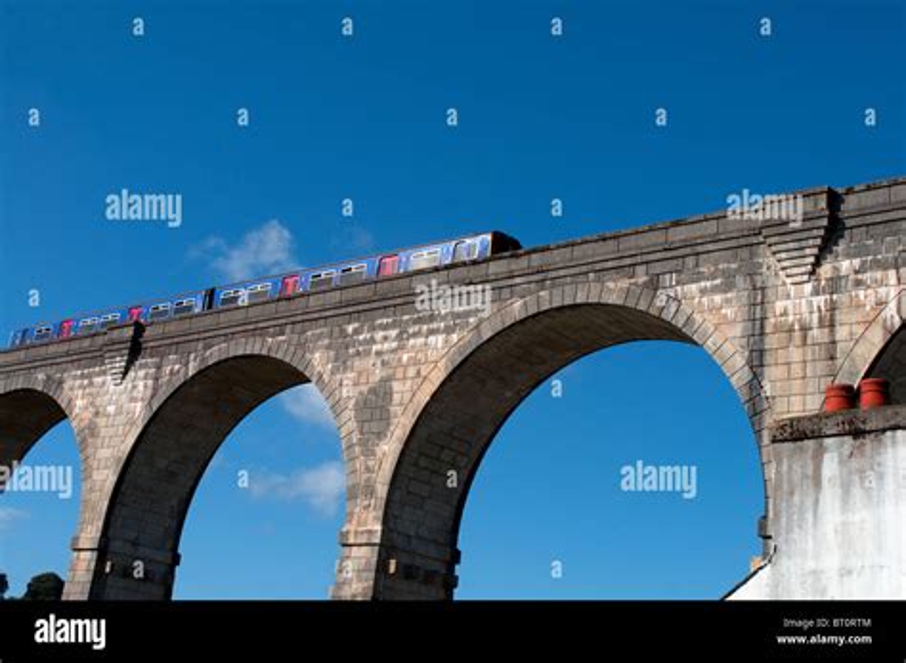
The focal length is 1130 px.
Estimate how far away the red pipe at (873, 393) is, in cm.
994.5
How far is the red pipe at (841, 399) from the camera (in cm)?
985.2
